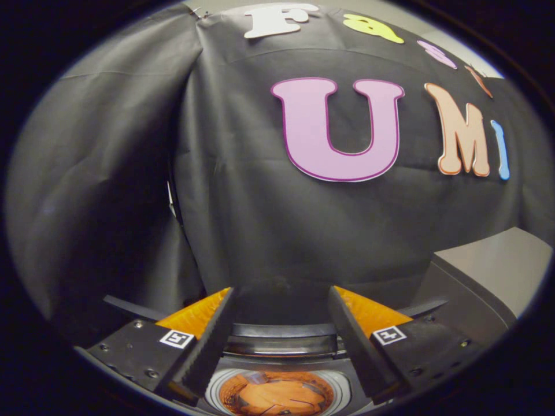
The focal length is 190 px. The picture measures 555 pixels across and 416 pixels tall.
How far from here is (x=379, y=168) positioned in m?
0.304

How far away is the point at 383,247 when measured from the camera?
339 mm

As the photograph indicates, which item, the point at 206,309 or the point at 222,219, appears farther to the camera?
the point at 222,219

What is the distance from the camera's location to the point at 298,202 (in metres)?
0.344

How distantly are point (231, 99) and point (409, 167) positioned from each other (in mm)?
374

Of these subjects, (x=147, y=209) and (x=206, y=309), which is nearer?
(x=206, y=309)

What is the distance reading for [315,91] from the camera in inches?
11.04

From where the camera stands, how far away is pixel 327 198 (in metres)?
0.336

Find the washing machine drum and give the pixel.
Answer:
(343, 388)

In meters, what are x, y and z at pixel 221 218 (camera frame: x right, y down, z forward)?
(-0.107, 0.023, 0.351)

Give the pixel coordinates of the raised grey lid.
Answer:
[481,277]

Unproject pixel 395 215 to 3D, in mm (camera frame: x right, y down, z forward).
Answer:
(231, 15, 320)

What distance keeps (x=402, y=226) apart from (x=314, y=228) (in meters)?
0.184

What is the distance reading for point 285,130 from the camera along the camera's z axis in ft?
1.038

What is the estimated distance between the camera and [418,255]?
327 millimetres

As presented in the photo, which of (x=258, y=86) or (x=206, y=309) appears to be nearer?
(x=206, y=309)

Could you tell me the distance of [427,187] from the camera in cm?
29.1

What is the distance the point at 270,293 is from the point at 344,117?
439 millimetres

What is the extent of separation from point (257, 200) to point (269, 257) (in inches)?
5.26
